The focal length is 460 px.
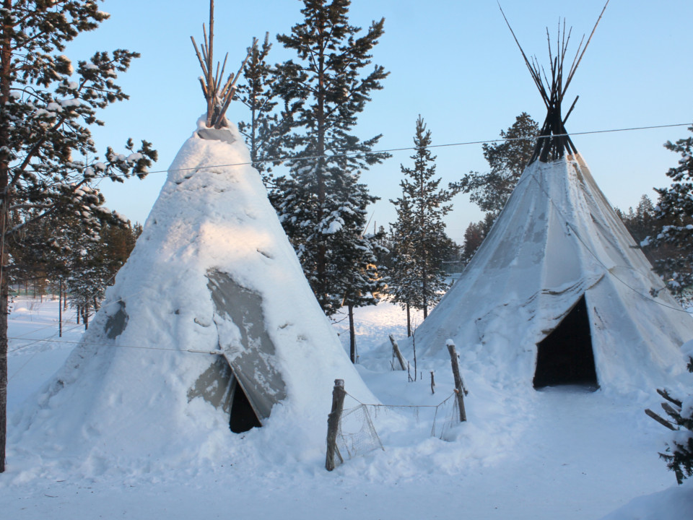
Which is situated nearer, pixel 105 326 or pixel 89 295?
pixel 105 326

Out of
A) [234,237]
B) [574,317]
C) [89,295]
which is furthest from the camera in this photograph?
[89,295]

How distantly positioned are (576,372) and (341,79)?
12.1 metres

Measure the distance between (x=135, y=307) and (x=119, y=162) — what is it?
2600 mm

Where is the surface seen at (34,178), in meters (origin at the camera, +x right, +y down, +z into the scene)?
(-4.87, -1.29, 7.60)

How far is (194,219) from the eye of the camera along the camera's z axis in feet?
26.9

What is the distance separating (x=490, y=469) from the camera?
625 centimetres

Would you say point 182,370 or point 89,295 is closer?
point 182,370

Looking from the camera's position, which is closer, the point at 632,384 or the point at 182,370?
the point at 182,370

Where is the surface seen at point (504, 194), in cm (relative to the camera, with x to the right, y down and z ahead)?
(860, -356, 2478)

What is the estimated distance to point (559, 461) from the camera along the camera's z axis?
6.40 m

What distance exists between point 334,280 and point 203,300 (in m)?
9.73

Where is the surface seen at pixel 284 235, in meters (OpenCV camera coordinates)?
(-1.20, -0.48, 9.28)

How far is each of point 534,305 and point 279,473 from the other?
671 cm

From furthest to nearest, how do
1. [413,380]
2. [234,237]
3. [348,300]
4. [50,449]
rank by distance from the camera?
[348,300]
[413,380]
[234,237]
[50,449]

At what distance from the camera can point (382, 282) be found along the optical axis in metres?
18.0

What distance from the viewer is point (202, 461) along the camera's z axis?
6.37 m

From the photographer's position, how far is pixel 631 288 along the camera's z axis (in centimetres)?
1019

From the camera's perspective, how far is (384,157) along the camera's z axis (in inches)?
704

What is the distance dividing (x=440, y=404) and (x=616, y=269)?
5921 millimetres

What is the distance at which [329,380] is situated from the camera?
7.52m

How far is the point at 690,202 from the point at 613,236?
497 cm

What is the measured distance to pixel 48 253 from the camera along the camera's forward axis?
826cm
